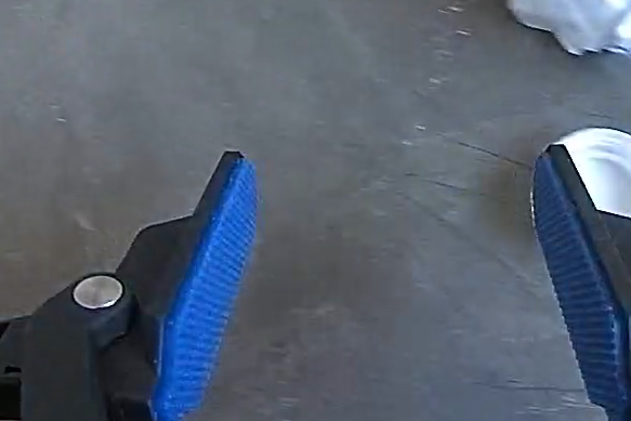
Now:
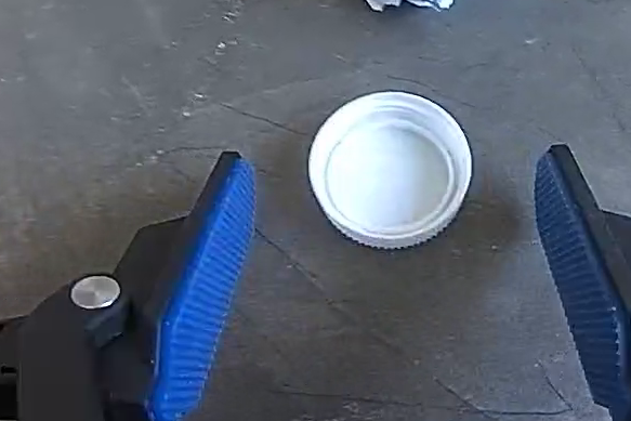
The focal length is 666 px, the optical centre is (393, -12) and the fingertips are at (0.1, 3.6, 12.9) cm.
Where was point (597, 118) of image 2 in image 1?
out of view
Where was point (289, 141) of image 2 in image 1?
[508, 170]
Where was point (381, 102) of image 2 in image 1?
[591, 137]
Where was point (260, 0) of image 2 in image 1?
[466, 40]
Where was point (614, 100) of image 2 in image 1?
out of view
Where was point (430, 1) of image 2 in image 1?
[625, 50]
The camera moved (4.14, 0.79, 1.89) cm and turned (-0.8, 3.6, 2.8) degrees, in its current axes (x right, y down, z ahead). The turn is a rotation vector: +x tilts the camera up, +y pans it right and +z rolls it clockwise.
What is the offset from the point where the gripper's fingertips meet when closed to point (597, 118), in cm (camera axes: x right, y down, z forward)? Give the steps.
In image 1: out of view, so can't triangulate
Estimated depth ≈ 14.1 cm
Right of the camera ≈ 4.5 cm
Down from the camera ≈ 2.9 cm
Offset = (right, down, depth) - fingertips = (4.5, 2.9, 14.1) - (0.1, 3.6, 12.9) = (4.4, -0.7, 1.2) cm
Would closing now pinch that exact spot? maybe
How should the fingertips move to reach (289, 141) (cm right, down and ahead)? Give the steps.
In image 1: (508, 170)
Lens distortion: small
Corrected for the turn = (508, 170) rotated by (0.8, -3.6, -2.8) degrees = (473, 154)
Parallax in x = 473 - 289 = 184 px
Pixels from centre = 473 - 393 = 80 px
Depth = (focal length * move right - pixels from centre * move ahead) / parallax = (666 * 4.14 - 80 * 1.89) / 184 = (2757.24 - 151.2) / 184 = 2606.04 / 184 = 14.2 cm
Right of the camera = (x - centre x) * depth / focal length = (289 - 393) * 14.2 / 666 = -2.2 cm
Down from the camera = (y - centre y) * depth / focal length = (141 - (-12)) * 14.2 / 666 = 3.3 cm
Offset = (right, down, depth) - fingertips = (-2.2, 3.3, 14.2) - (0.1, 3.6, 12.9) = (-2.3, -0.3, 1.3) cm
Would closing now pinch that exact spot? maybe
